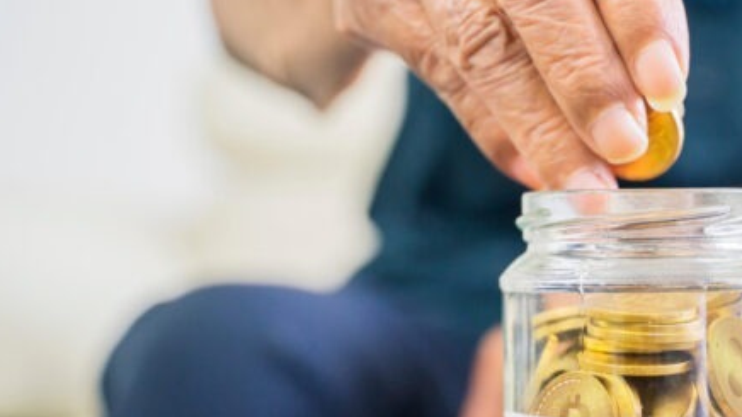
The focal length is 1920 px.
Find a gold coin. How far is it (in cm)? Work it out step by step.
Pixel: (640, 342)
Edges: (582, 342), (702, 341)
Apparent size = √((702 − 582)² + (342 − 341)²) = 120 px
Actual size ≈ 3.4 cm
Depth = focal length × actual size / apparent size = 1920 × 3.4 / 120 = 54.4 cm
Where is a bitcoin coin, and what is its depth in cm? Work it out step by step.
Pixel: (635, 365)
Edges: (579, 359), (693, 366)
Apparent size = √((693 − 579)² + (366 − 359)²) = 114 px
Actual size ≈ 3.3 cm
Depth = focal length × actual size / apparent size = 1920 × 3.3 / 114 = 55.6 cm
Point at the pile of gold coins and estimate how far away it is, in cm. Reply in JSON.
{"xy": [649, 390], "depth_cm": 55.9}
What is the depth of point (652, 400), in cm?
55.9
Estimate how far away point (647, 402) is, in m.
0.559
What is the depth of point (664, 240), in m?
0.572
